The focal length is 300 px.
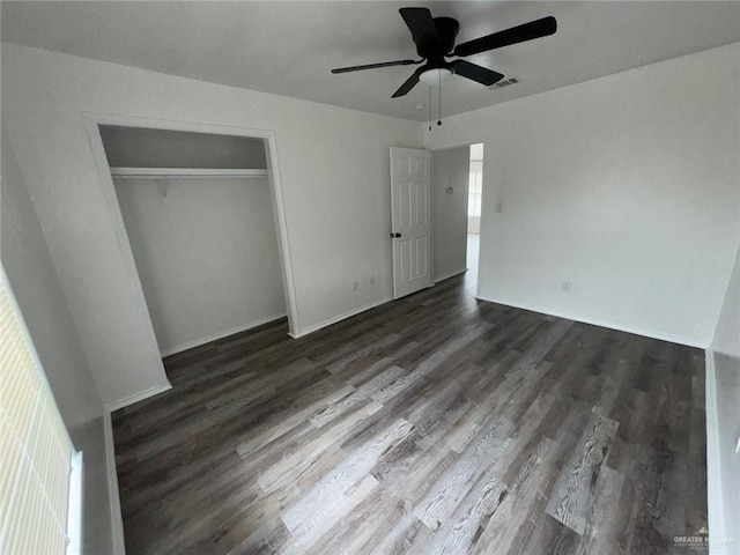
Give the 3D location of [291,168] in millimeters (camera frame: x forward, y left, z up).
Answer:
(3104, 802, 1123)

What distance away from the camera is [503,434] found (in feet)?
6.41

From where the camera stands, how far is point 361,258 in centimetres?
397

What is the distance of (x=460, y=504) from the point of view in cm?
154

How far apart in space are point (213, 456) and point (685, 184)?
14.2 ft

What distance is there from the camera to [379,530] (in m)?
1.45

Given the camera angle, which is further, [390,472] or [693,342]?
[693,342]

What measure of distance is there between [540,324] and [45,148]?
4.50 meters

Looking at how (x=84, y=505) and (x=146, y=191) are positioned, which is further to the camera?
(x=146, y=191)

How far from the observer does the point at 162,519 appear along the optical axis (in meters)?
1.55

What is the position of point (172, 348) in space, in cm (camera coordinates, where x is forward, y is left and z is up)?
(323, 211, -76)

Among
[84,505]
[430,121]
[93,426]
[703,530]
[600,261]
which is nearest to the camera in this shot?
[84,505]

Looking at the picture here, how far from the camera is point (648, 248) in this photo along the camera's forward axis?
2928 mm

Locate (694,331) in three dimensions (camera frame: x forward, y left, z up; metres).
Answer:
(2.83, -3.04, -0.50)

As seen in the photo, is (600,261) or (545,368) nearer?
(545,368)

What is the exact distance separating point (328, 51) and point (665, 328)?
3910mm

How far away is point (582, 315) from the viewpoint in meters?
3.45

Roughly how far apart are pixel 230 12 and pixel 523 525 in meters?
3.04

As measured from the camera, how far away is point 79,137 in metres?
2.03

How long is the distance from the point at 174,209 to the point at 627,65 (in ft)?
14.4

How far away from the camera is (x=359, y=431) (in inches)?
80.0

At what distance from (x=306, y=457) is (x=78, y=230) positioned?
2179mm

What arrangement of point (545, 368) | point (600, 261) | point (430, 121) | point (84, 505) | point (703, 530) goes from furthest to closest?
1. point (430, 121)
2. point (600, 261)
3. point (545, 368)
4. point (703, 530)
5. point (84, 505)
